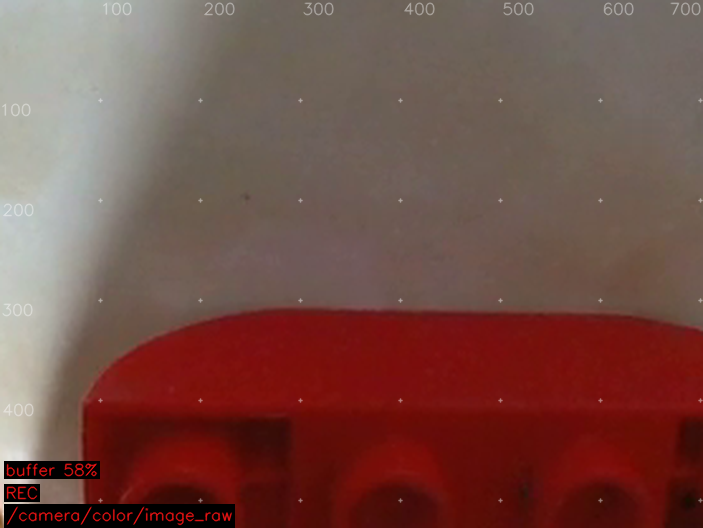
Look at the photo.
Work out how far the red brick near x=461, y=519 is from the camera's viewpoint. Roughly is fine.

Approximately 0.08 metres.

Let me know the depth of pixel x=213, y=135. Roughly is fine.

Roughly 0.09 metres.

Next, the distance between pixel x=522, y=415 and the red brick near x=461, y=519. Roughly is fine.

Around 0.01 metres, point to point.

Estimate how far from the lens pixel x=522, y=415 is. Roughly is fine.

0.08 metres or so.

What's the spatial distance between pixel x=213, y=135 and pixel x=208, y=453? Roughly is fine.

Somewhere around 0.03 metres.

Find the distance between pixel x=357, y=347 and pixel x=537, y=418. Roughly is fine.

Best guess: 0.02 metres.

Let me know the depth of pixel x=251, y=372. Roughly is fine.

About 0.08 metres.

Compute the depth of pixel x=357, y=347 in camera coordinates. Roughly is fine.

About 0.09 metres.

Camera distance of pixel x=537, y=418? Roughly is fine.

Maybe 0.08 metres.

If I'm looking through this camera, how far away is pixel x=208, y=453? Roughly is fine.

Maybe 0.08 metres.

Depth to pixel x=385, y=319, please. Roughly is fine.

Maybe 0.10 metres.

